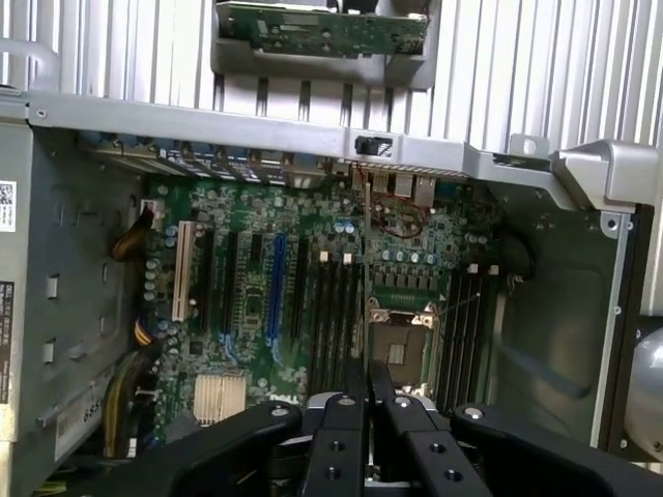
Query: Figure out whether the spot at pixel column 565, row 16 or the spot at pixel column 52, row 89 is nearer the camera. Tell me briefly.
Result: Should be the spot at pixel column 52, row 89.
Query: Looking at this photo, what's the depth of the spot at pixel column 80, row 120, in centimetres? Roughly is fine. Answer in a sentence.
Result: Its depth is about 20 centimetres.
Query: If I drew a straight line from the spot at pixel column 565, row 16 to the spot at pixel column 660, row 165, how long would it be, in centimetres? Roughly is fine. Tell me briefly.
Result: Best guess: 25 centimetres.
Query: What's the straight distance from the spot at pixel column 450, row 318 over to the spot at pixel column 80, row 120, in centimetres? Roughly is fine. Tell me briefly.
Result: 32 centimetres
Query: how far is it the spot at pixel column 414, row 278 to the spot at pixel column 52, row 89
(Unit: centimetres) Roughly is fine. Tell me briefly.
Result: Approximately 30 centimetres.
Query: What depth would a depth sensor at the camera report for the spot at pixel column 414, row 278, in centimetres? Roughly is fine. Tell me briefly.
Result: 37 centimetres from the camera.
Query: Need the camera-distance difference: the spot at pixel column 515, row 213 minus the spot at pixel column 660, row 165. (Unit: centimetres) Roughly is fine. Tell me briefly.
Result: Close to 11 centimetres.
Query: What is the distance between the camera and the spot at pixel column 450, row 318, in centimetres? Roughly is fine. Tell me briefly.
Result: Looks like 38 centimetres.
